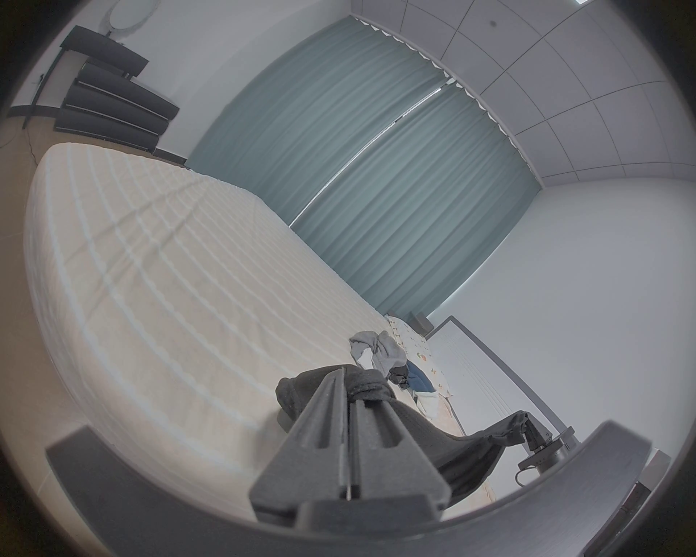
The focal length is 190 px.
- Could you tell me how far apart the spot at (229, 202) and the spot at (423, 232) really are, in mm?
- 1630 mm
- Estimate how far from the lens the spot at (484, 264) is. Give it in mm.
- The spot at (484, 264) sits about 1739 mm away.
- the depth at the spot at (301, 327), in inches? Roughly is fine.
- Roughly 22 in from the viewpoint.
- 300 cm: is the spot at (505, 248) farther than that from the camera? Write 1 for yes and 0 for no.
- 0
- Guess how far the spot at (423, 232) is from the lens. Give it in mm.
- I'd say 1743 mm.
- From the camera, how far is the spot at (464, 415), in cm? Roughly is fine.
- About 83 cm.
